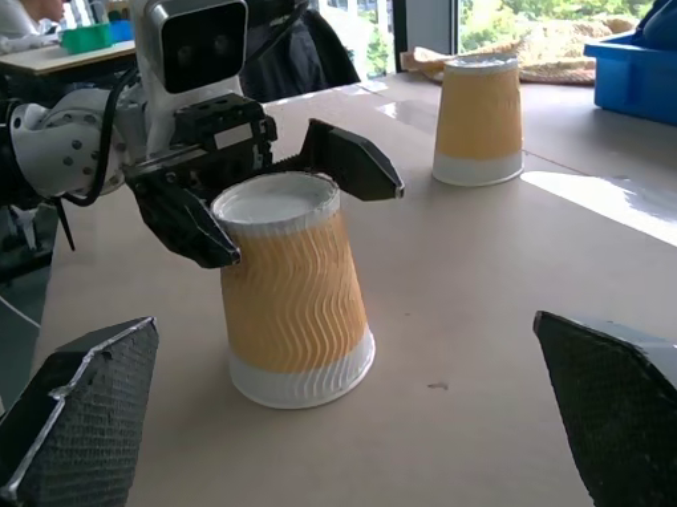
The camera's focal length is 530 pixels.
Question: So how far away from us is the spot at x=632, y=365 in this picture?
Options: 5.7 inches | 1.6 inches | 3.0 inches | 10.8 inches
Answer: 3.0 inches

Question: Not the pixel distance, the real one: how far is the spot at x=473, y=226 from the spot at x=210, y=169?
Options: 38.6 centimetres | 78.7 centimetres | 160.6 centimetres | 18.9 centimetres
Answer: 18.9 centimetres

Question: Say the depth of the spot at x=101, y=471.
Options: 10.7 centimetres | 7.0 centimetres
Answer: 7.0 centimetres

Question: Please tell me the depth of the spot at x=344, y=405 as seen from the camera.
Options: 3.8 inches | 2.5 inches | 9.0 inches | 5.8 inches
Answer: 9.0 inches

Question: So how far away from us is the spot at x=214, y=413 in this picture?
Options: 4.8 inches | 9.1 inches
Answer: 9.1 inches

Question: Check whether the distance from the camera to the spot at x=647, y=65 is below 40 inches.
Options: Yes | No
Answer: Yes

